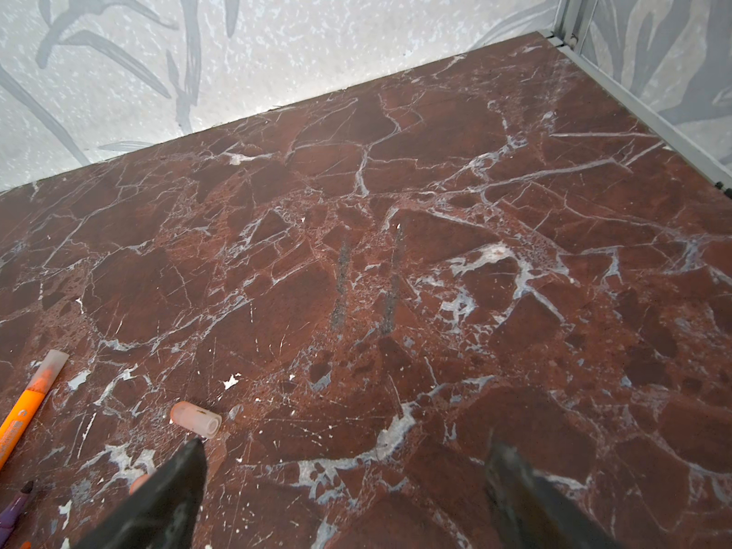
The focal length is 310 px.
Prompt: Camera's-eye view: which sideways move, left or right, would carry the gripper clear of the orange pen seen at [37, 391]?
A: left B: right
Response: B

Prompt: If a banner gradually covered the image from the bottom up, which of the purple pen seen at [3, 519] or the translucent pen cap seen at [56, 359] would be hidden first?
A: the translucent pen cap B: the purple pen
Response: B

